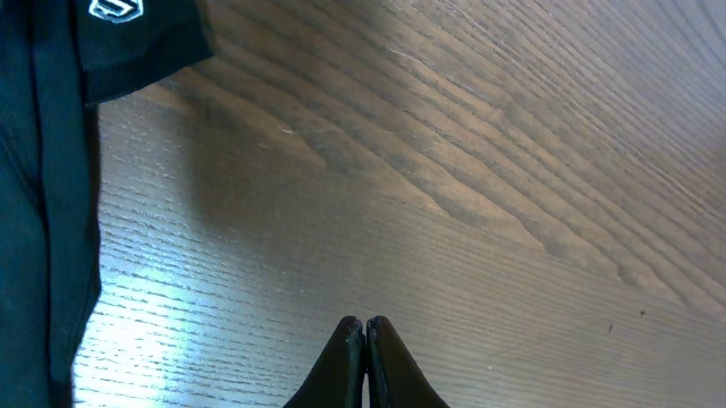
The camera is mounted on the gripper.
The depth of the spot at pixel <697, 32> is 286 millimeters.
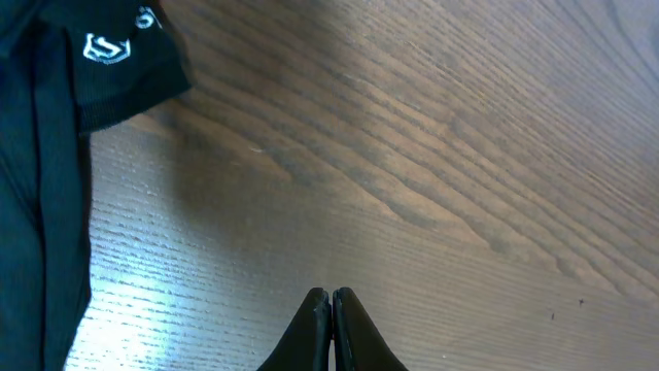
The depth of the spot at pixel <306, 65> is 186 millimeters.
